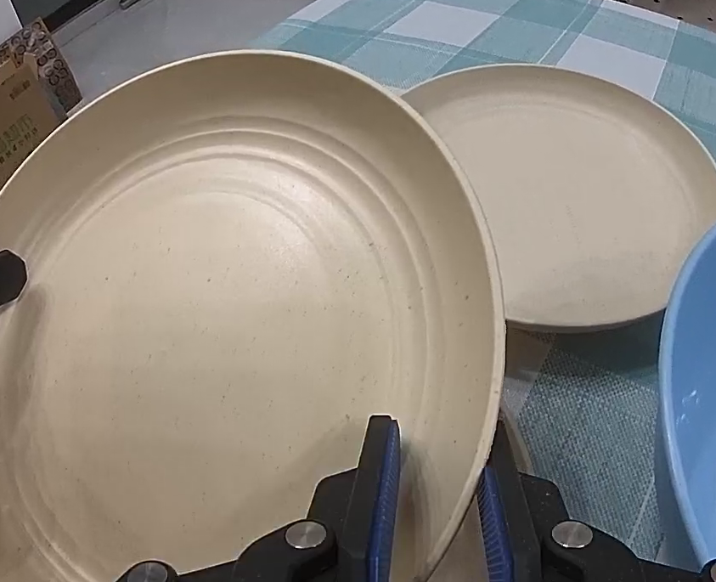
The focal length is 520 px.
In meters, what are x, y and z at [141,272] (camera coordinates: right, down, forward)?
(-0.075, -0.007, 0.169)

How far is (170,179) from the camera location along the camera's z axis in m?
0.180

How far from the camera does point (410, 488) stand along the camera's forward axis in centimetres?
11.9

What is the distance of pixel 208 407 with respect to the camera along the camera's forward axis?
0.486ft

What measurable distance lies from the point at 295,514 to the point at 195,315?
6.8cm

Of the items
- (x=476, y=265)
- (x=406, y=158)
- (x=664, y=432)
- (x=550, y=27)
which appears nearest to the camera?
(x=664, y=432)

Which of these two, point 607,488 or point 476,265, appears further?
point 607,488

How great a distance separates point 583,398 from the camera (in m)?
0.196

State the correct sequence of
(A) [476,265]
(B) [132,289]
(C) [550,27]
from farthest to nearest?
(C) [550,27] > (B) [132,289] > (A) [476,265]

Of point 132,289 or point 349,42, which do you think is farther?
point 349,42

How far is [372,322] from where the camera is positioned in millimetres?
146

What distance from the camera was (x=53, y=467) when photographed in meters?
0.150

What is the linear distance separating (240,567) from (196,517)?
0.074 m

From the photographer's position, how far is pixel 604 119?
0.930ft

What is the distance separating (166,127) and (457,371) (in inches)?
5.44

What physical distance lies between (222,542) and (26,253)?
5.36 inches

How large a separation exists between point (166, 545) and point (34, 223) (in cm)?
13.3

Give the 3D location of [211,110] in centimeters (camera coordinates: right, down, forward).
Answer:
(-5.5, -6.5, 17.7)

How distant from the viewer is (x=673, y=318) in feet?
0.375

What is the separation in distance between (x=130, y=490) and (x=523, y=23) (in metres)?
0.440

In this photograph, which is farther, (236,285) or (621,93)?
(621,93)

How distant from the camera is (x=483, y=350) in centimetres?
11.6

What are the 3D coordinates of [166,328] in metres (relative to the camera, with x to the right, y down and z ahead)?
(-0.062, 0.011, 0.160)
